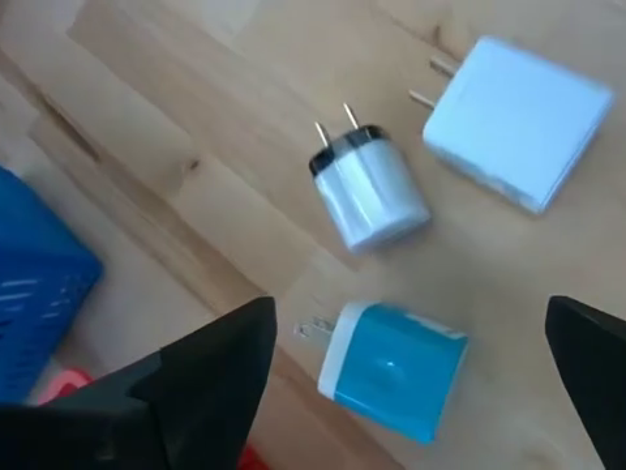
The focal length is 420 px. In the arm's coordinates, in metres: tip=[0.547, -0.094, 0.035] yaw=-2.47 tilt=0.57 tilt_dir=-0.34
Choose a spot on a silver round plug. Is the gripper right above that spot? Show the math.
Silver round plug: pixel (369, 196)
Spot straight below the gripper: (444, 307)
Gap right in the picture: about -0.017 m
Gap up in the picture: about 0.035 m
Picture right, in the arm's axes = (cos(yaw), sin(yaw)) = (cos(-2.47), sin(-2.47)) = (-0.783, -0.622)
Picture up, in the arm's axes = (-sin(yaw), cos(yaw)) = (0.622, -0.783)
Move = gap right * picture right + gap up * picture up = -0.017 * (-0.783, -0.622) + 0.035 * (0.622, -0.783) = (0.035, -0.017) m
Target = tip + move = (0.547, -0.094) + (0.035, -0.017) = (0.582, -0.111) m
Distance to move = sqrt(0.035^2 + (-0.017)^2) = 0.039 m
Lined up (within 0.02 m)? 0.039 >= 0.02, so no
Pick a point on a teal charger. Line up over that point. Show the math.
Teal charger: pixel (391, 383)
Spot straight below the gripper: (444, 307)
Gap right in the picture: about -0.009 m
Gap up in the picture: about -0.020 m
Picture right, in the arm's axes = (cos(yaw), sin(yaw)) = (cos(-2.47), sin(-2.47)) = (-0.783, -0.622)
Picture up, in the arm's axes = (-sin(yaw), cos(yaw)) = (0.622, -0.783)
Move = gap right * picture right + gap up * picture up = -0.009 * (-0.783, -0.622) + (-0.020) * (0.622, -0.783) = (-0.005, 0.021) m
Target = tip + move = (0.547, -0.094) + (-0.005, 0.021) = (0.542, -0.073) m
Distance to move = sqrt((-0.005)^2 + 0.021^2) = 0.022 m
Lined up before moving (within 0.02 m)? 0.022 >= 0.02, so no
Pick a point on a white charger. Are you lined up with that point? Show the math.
White charger: pixel (518, 120)
Spot straight below the gripper: (444, 307)
Gap right in the picture: about 0.028 m
Gap up in the picture: about 0.054 m
Picture right, in the arm's axes = (cos(yaw), sin(yaw)) = (cos(-2.47), sin(-2.47)) = (-0.783, -0.622)
Picture up, in the arm's axes = (-sin(yaw), cos(yaw)) = (0.622, -0.783)
Move = gap right * picture right + gap up * picture up = 0.028 * (-0.783, -0.622) + 0.054 * (0.622, -0.783) = (0.012, -0.060) m
Target = tip + move = (0.547, -0.094) + (0.012, -0.060) = (0.559, -0.154) m
Distance to move = sqrt(0.012^2 + (-0.060)^2) = 0.061 m
Lined up (within 0.02 m)? 0.061 >= 0.02, so no
